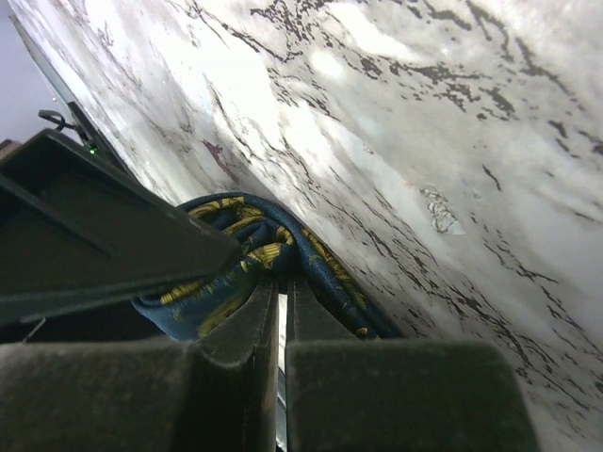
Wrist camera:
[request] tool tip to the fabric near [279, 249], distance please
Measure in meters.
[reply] Approximately 0.023 meters.
